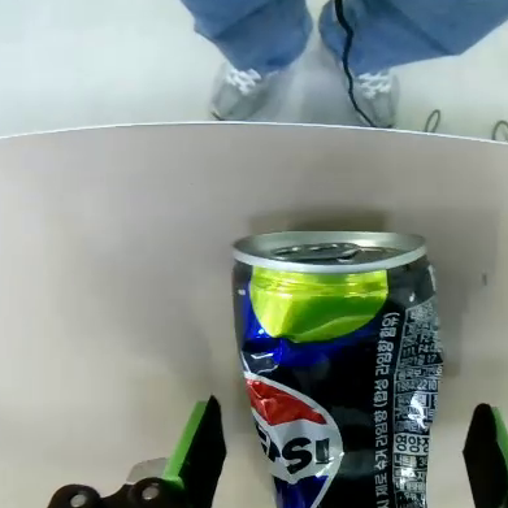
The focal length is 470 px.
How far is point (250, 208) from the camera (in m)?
0.139
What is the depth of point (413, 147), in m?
0.139
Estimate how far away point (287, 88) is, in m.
0.877
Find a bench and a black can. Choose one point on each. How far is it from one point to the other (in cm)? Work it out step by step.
Bench: pixel (68, 311), depth ≈ 14.3 cm
Black can: pixel (338, 415), depth ≈ 10.9 cm
Difference across the image ≈ 9.1 cm
Depth difference = 14.3 − 10.9 = 3.4 cm
Distance = √(difference across the image² + depth difference²) = √(9.1² + 3.4²) = 9.7 cm
